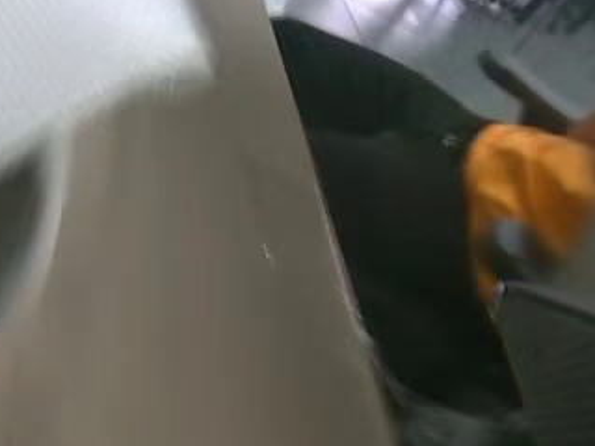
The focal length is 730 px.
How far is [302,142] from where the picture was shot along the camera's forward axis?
271 millimetres

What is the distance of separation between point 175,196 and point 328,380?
0.066m

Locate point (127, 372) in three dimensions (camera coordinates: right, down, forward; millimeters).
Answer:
(-36, 32, 152)

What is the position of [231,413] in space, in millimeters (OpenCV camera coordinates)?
(-15, 43, 162)

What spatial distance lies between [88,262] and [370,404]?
0.082 meters

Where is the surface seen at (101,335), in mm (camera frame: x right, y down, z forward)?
(-43, 24, 154)

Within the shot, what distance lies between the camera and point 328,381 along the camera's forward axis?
0.188 metres

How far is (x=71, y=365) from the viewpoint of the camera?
0.472 feet

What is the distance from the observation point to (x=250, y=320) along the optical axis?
188 mm

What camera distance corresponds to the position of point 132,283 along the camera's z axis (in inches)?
6.74

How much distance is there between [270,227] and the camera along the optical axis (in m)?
0.222

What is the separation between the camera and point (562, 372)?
9.1cm

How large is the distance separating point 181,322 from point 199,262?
0.077ft

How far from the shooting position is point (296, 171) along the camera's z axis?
0.831ft

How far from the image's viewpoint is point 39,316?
0.146 m

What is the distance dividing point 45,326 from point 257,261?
74 millimetres
